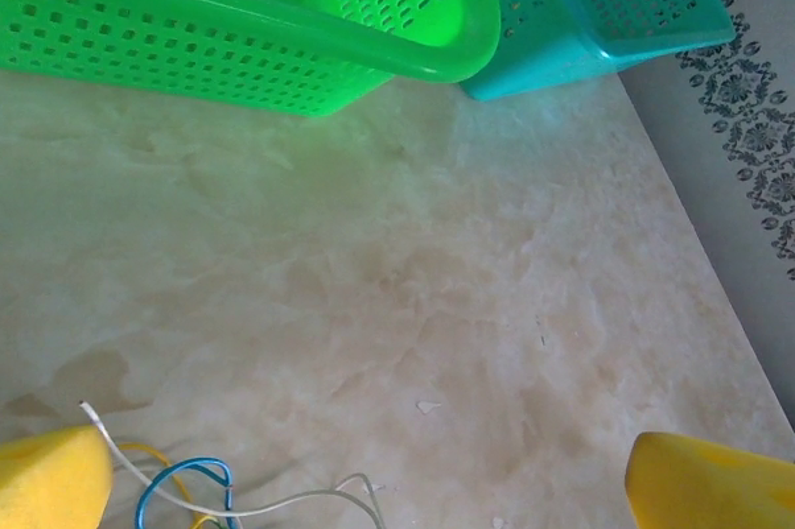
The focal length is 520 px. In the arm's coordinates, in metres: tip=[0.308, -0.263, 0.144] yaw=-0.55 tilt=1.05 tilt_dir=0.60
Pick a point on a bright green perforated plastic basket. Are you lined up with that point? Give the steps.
Bright green perforated plastic basket: pixel (280, 28)
Going straight down, the gripper lands at: (163, 486)
Error right in the picture: about -0.014 m, after correcting for the viewing angle (in raw pixels, the point is right of the landing spot)
Error up in the picture: about 0.131 m
Picture right, in the arm's axes = (cos(yaw), sin(yaw)) = (cos(-0.55), sin(-0.55)) = (0.853, -0.523)
Picture up, in the arm's axes = (-sin(yaw), cos(yaw)) = (0.523, 0.853)
Move = error right * picture right + error up * picture up = -0.014 * (0.853, -0.523) + 0.131 * (0.523, 0.853) = (0.057, 0.119) m
Target = tip + move = (0.308, -0.263) + (0.057, 0.119) = (0.365, -0.144) m
Length of the move = sqrt(0.057^2 + 0.119^2) = 0.132 m
Lined up (within 0.02 m)? 0.132 >= 0.02, so no
